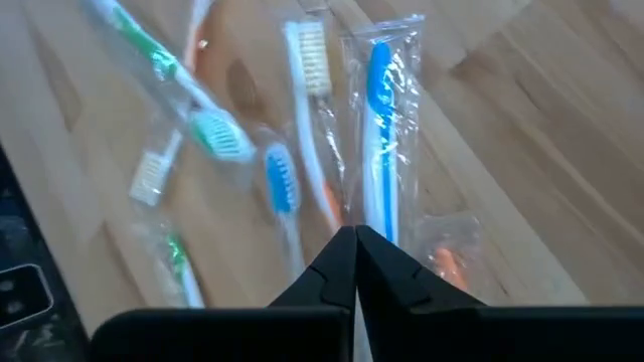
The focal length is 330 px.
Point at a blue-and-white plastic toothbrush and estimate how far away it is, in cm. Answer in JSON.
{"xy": [378, 145], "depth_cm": 12.5}
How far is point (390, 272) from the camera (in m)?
0.071
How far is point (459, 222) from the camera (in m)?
0.117
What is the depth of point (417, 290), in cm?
6.3
